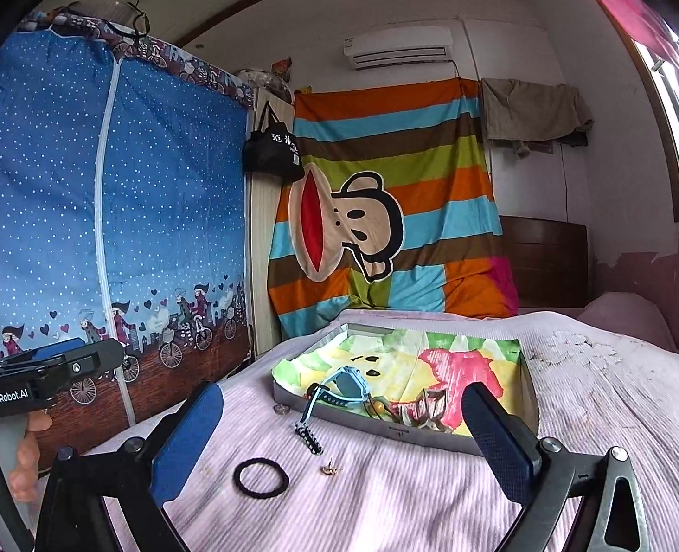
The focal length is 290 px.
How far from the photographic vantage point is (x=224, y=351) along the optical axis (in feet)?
3.770

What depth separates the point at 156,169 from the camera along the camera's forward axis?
79.3 cm

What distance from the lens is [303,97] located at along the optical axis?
169.0 centimetres

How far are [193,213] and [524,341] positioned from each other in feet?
3.638

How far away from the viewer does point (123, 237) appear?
2.302 ft

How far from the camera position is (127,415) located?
658 mm

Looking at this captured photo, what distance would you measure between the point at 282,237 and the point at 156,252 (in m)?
0.803

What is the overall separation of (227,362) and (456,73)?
7.573 ft

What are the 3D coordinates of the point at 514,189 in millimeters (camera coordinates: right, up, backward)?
(1080, 563, -1484)

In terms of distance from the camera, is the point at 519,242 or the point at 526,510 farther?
the point at 519,242

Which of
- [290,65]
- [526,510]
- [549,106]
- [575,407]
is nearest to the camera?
[526,510]

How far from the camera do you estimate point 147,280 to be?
0.784 metres

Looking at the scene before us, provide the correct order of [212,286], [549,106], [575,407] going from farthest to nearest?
1. [549,106]
2. [212,286]
3. [575,407]

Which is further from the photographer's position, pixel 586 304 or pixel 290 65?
pixel 290 65

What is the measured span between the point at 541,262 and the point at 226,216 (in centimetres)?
171.8

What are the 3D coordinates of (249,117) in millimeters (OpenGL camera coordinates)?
(-471, 849, -1287)

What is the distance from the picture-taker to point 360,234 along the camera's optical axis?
1.588 meters

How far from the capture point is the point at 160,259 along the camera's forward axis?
0.840 metres

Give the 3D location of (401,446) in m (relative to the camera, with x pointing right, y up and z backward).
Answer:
(0.069, -0.187, -0.271)

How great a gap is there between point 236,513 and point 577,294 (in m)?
1.920

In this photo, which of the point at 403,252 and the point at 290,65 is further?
the point at 290,65

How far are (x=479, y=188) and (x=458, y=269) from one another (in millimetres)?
530

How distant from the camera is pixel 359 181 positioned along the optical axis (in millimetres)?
1671
